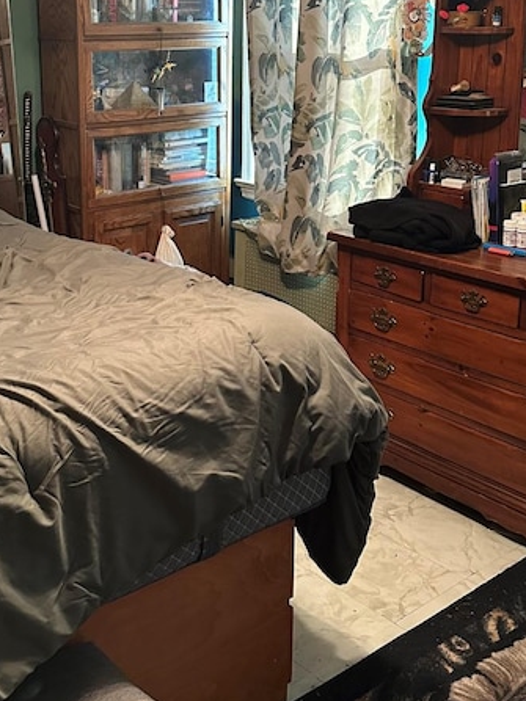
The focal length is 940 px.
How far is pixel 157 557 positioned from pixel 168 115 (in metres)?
2.77

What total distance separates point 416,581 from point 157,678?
951mm

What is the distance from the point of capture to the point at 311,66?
3.78 m

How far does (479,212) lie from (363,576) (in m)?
1.18

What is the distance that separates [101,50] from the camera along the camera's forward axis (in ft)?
12.7

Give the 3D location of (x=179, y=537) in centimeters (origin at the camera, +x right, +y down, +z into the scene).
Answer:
(-16, 35, 184)

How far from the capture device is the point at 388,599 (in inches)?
103

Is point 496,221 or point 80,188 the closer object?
point 496,221

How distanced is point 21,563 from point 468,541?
163 centimetres

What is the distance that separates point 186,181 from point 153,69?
0.54 m

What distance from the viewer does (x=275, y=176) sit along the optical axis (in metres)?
4.25

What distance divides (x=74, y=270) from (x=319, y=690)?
1.19 metres

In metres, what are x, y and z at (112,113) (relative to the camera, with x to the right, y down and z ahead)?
(-0.66, -1.04, 4.00)

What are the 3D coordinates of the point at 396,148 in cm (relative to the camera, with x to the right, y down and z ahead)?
(53, -80, 368)

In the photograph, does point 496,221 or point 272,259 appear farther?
point 272,259

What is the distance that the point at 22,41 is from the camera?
397cm

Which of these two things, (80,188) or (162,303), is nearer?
(162,303)

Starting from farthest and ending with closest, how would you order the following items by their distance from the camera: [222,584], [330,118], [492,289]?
1. [330,118]
2. [492,289]
3. [222,584]

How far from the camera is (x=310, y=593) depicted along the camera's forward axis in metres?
2.66

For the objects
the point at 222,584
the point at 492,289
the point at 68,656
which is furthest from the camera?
the point at 492,289

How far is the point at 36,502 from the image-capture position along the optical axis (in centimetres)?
162

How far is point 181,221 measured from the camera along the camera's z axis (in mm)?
4364

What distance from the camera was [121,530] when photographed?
1.75 meters
